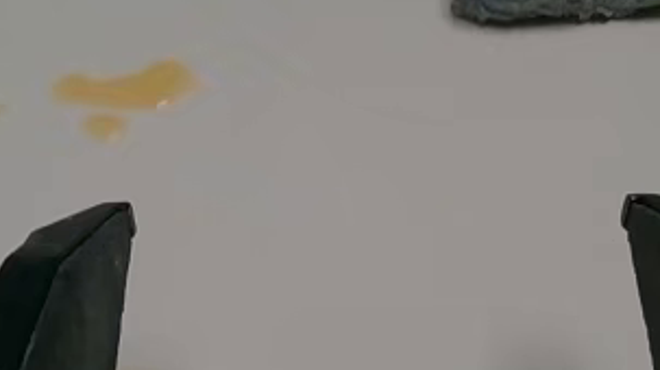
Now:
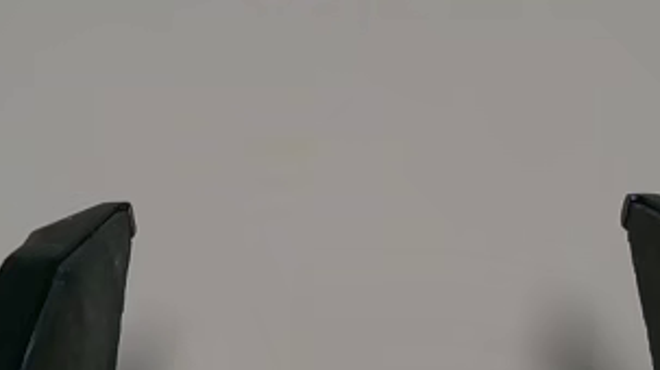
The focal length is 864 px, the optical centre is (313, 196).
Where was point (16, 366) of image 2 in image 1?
on the gripper
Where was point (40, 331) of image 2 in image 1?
on the gripper
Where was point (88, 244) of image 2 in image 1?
on the gripper
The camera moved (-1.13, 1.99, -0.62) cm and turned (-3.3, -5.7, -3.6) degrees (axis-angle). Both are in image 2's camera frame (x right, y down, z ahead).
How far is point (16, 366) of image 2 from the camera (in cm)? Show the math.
Match in image 1: it moves with the camera, so can't triangulate
Depth by eye ≈ 8.3 cm
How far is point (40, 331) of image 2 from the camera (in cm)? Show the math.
Match in image 1: it moves with the camera, so can't triangulate
Depth by eye ≈ 8.8 cm
